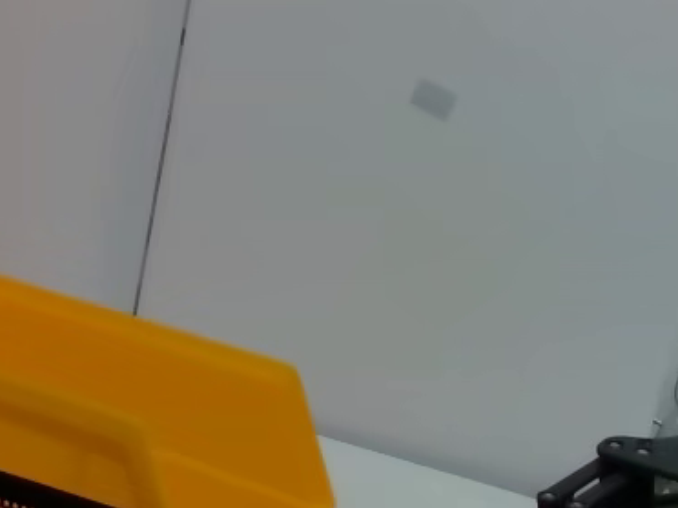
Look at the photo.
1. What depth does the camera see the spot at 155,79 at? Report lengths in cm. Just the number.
83.9
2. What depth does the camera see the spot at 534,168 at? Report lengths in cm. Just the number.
79.9
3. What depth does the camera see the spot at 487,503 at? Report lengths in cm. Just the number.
75.9
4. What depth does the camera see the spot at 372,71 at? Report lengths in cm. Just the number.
82.1
